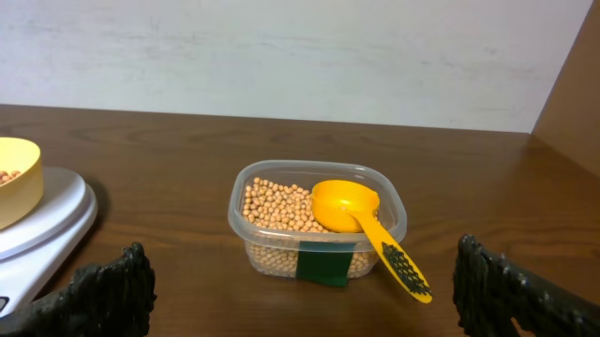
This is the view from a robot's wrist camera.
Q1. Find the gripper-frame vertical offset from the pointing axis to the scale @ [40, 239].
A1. You'd move 98mm down.

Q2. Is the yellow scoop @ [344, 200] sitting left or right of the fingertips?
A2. Right, I think.

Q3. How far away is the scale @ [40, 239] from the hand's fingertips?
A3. 287mm, roughly.

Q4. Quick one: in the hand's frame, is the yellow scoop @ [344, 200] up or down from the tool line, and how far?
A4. You'd move 76mm down.

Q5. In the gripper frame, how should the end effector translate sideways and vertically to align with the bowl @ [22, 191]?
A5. Go 240mm to the left and 57mm down.

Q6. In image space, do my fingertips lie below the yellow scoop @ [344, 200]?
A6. Yes.

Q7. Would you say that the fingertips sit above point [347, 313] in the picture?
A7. Yes.

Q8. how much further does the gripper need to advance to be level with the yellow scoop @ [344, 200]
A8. 174mm.

